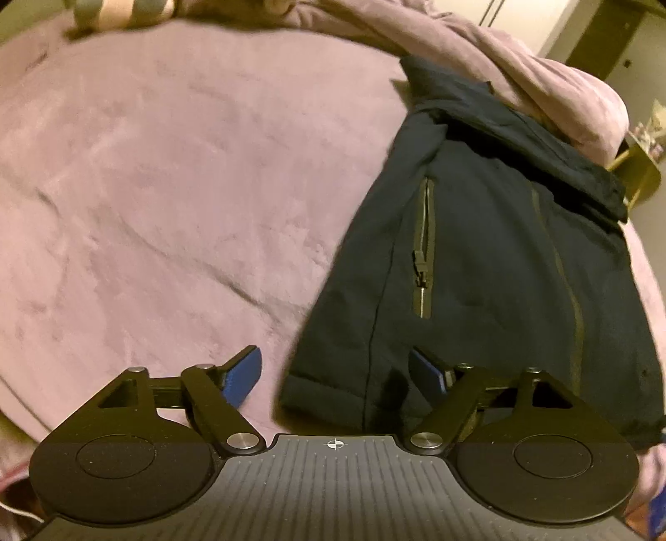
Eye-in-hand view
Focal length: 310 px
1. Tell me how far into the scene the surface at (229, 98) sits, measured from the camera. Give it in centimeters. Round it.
32cm
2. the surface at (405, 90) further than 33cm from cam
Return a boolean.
True
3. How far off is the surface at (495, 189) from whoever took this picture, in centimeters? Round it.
36cm
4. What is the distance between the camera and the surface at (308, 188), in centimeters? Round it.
26cm
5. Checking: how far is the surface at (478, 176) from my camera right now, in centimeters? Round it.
37cm
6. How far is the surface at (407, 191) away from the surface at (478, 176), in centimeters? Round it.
15cm
